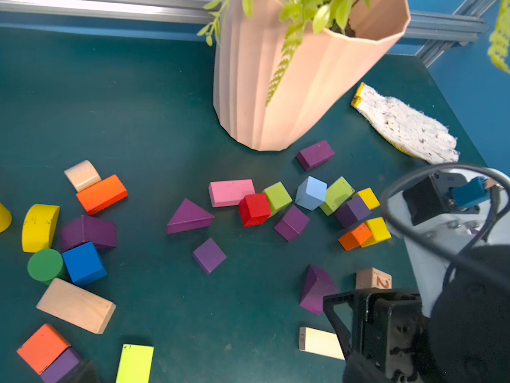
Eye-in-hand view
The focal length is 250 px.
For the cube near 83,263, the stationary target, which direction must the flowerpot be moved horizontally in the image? Left
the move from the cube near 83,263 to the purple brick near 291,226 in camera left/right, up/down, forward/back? 22 cm to the right / 3 cm up / 7 cm forward
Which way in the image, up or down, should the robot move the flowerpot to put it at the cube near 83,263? Down
